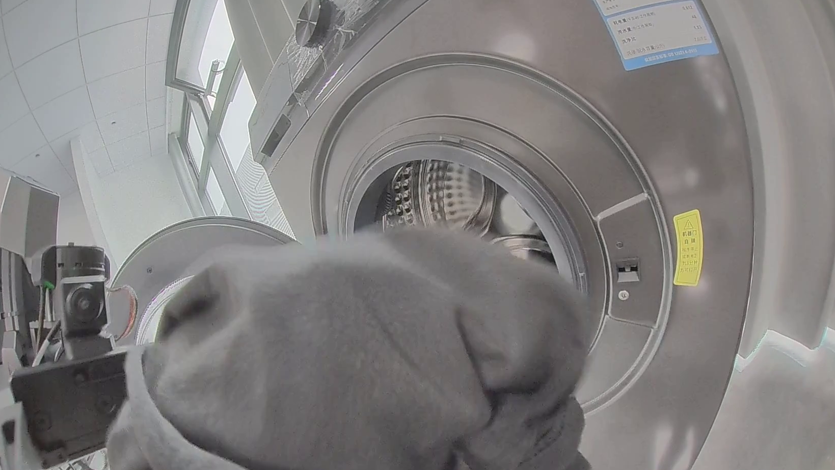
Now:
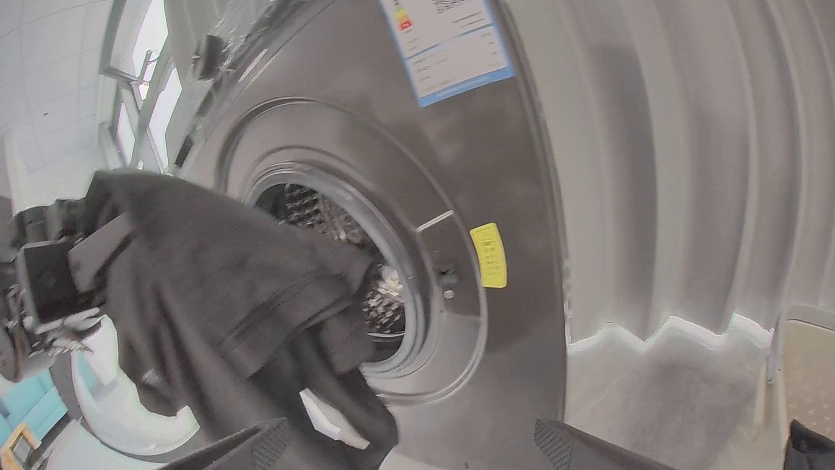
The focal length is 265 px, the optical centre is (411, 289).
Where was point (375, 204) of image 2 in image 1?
[546, 183]
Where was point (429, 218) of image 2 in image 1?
[617, 202]
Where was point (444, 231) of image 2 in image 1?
[634, 218]
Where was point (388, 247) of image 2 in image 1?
[557, 237]
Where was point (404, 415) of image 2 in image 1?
hidden
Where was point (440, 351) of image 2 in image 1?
[590, 363]
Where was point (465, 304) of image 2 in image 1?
[640, 307]
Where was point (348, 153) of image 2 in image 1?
[517, 121]
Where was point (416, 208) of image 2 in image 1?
[601, 190]
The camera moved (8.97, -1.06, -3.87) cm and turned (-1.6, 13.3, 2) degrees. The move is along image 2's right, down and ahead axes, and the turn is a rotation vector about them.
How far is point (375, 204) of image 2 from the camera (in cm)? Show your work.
Match in image 1: (546, 183)
Lens distortion: too large to triangulate
Estimated depth ~ 23.7 cm
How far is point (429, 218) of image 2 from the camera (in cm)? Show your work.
Match in image 1: (617, 202)
Lens distortion: too large to triangulate
Estimated depth ~ 21.8 cm
